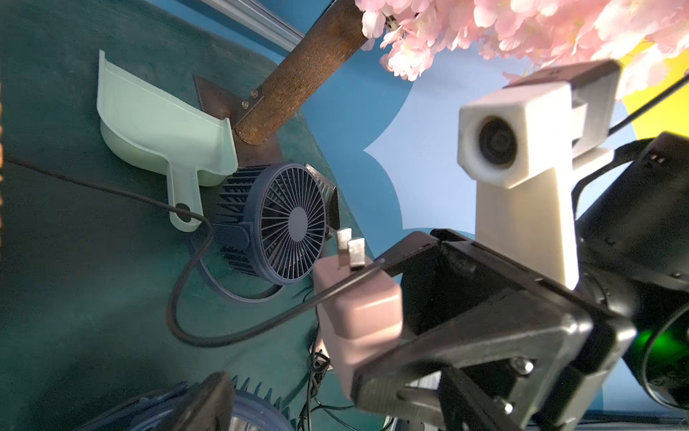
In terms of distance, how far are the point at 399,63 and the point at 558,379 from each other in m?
0.26

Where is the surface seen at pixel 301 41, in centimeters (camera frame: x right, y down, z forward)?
(-4.8, -18.1, 27.9)

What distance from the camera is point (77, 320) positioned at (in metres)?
0.17

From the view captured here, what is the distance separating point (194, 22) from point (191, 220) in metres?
0.33

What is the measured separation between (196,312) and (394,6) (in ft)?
1.02

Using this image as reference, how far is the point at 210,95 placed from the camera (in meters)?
0.35

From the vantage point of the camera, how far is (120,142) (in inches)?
8.56

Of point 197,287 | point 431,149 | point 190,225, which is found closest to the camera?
point 190,225

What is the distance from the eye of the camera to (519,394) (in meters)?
0.10

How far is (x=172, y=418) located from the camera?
0.06 m

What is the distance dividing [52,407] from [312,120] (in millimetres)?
557

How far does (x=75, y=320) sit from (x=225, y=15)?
430 millimetres

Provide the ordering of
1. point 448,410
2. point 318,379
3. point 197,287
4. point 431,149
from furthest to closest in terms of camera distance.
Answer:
point 431,149
point 318,379
point 197,287
point 448,410

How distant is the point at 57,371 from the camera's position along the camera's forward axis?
0.516ft

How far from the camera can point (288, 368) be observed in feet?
0.97

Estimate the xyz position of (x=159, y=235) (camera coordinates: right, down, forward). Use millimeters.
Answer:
(-180, 18, 235)

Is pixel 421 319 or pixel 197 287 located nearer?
pixel 421 319

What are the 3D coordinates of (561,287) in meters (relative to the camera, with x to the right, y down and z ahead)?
(0.093, 0.029, 0.109)

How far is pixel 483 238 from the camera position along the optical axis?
14.0 centimetres

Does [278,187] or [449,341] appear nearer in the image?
[449,341]

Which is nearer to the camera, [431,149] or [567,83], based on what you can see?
[567,83]

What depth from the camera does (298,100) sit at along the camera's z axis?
319 mm

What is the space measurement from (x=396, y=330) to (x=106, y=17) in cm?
41.2
